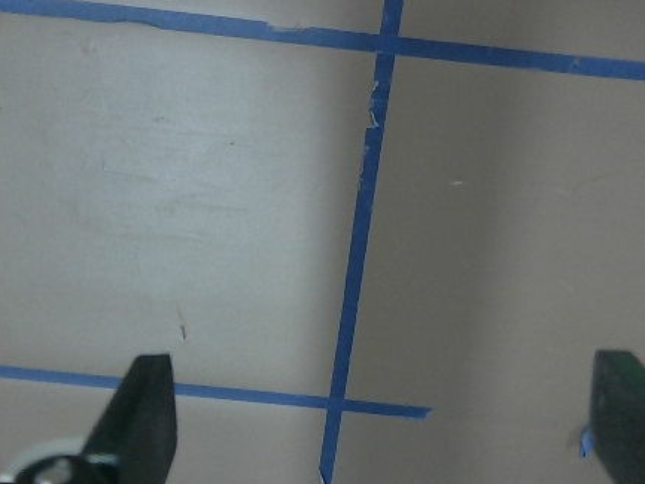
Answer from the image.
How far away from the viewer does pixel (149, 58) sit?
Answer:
Estimated at 36.8 cm.
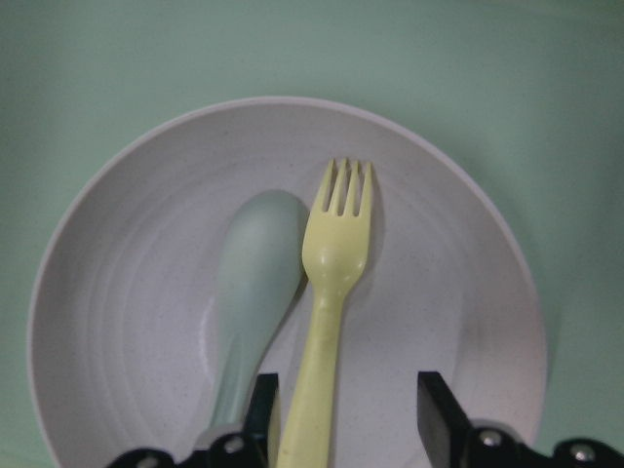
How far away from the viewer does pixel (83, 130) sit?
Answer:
Estimated at 20.3 cm.
